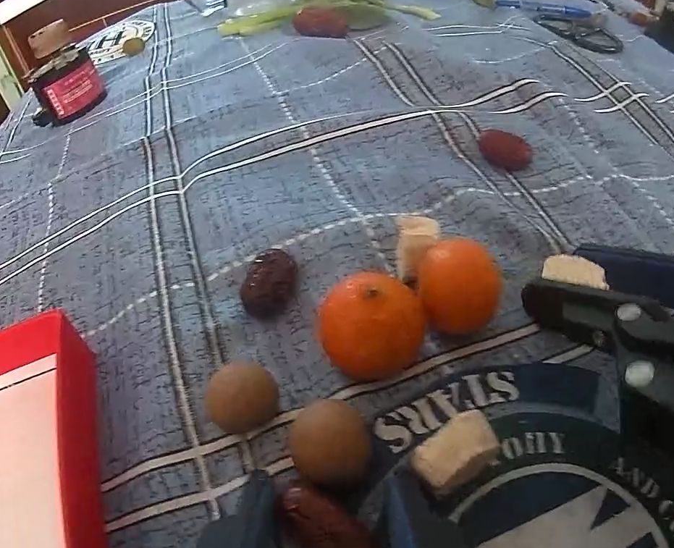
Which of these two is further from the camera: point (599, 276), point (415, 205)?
point (415, 205)
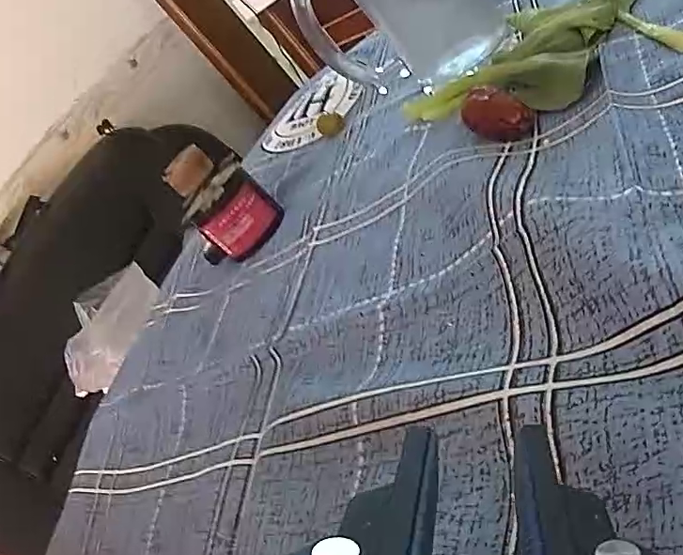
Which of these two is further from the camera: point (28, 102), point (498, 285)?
point (28, 102)
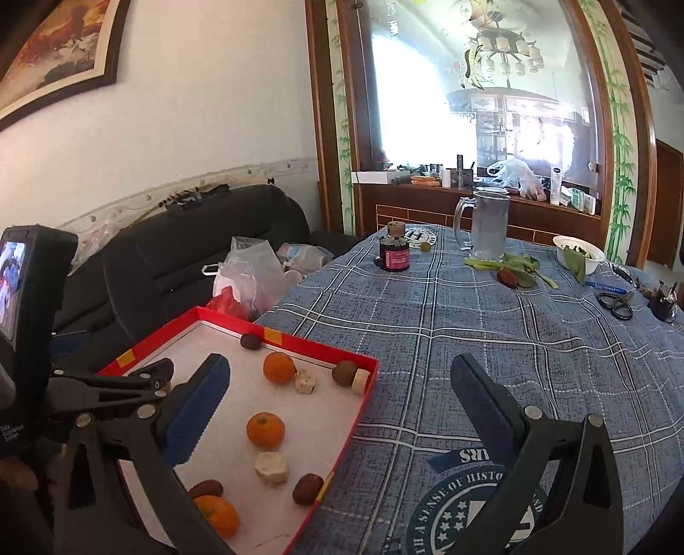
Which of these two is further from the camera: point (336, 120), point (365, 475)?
point (336, 120)
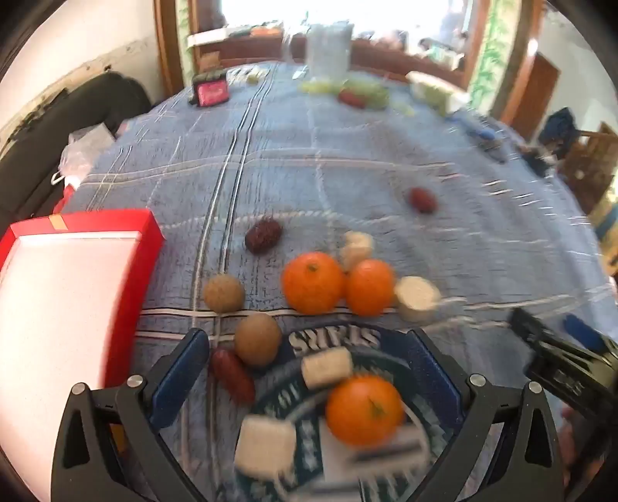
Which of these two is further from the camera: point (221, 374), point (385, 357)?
point (385, 357)
